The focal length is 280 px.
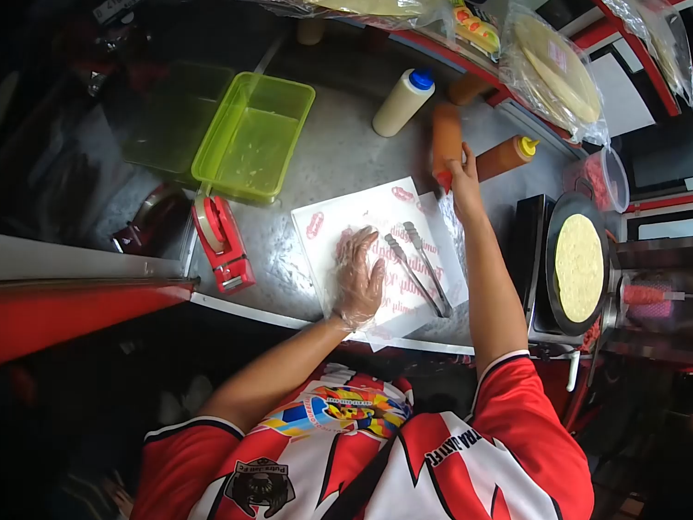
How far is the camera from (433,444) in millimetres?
243

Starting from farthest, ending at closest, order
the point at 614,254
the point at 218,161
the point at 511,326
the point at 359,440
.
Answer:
the point at 614,254 > the point at 218,161 > the point at 511,326 > the point at 359,440

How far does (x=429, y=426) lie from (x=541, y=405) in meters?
0.146

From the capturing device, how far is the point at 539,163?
0.688 meters

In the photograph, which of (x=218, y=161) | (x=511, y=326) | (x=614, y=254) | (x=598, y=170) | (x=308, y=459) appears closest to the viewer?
(x=308, y=459)

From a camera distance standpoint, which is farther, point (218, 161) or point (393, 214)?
point (393, 214)

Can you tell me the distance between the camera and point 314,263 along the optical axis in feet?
1.673

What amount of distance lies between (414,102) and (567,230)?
435 millimetres

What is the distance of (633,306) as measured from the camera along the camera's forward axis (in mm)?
601

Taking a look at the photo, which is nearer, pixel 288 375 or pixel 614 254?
pixel 288 375

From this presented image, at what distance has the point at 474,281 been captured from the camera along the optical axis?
44.2cm

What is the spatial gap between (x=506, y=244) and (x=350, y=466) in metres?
0.608

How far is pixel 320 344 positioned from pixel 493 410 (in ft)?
0.906

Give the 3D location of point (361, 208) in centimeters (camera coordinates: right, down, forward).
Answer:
(2.8, -9.8, 53.2)

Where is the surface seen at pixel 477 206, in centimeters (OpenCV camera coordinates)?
(22.1, -9.2, 43.8)

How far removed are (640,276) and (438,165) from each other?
0.938 m

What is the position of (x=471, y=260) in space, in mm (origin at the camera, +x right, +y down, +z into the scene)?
(213, 1, 450)

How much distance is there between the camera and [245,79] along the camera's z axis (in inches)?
15.90

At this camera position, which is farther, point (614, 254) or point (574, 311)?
point (614, 254)

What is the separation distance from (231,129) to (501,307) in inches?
22.39

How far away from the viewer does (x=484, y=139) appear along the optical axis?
0.614 m

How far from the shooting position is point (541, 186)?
67.7 centimetres

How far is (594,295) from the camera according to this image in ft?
1.662
